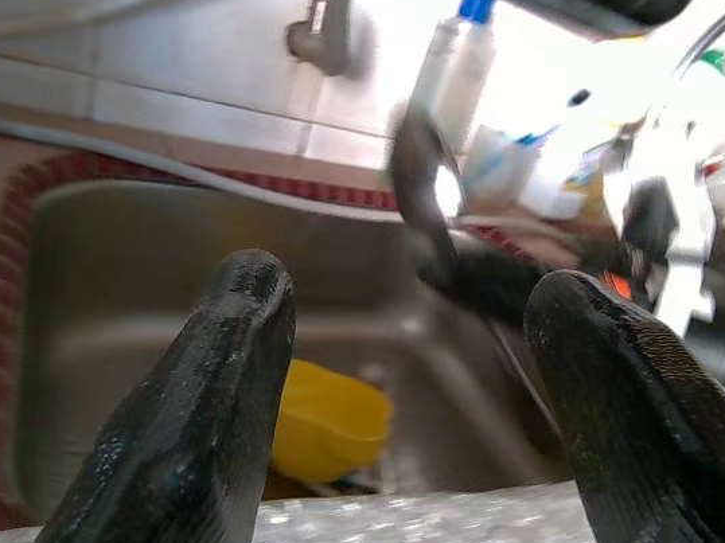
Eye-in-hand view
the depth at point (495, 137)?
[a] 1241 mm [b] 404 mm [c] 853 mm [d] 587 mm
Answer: [d] 587 mm
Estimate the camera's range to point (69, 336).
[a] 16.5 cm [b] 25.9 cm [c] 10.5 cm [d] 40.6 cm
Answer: [d] 40.6 cm
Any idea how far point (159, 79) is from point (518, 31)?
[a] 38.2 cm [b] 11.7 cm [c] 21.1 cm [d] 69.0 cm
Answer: [a] 38.2 cm
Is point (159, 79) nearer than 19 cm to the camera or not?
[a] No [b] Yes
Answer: [a] No
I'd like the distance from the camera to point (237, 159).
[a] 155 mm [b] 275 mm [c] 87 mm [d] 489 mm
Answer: [d] 489 mm
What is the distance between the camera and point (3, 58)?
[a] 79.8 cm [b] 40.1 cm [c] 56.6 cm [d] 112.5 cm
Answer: [b] 40.1 cm
